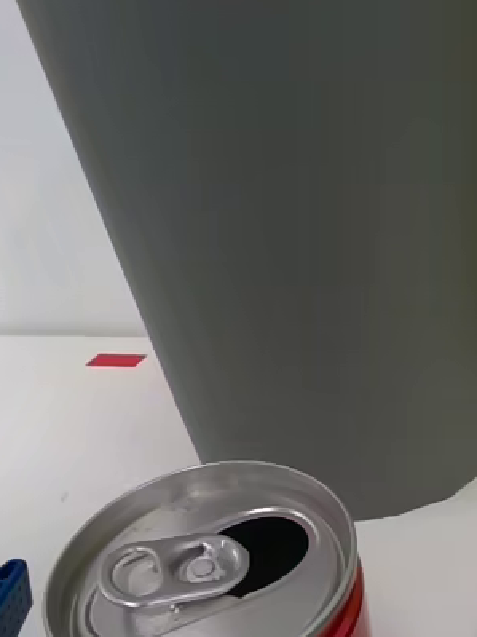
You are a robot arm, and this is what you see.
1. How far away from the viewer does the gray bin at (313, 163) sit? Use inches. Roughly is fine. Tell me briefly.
Roughly 7 inches.
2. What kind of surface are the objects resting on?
The objects are resting on a plain white surface.
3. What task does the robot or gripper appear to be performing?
It appears to be handling an opened beverage can near a large gray container-like object.
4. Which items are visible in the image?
An opened beverage can, a large gray cylindrical object, a red rectangular mark, and part of a blue object.
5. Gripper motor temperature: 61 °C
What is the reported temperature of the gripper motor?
61 °C
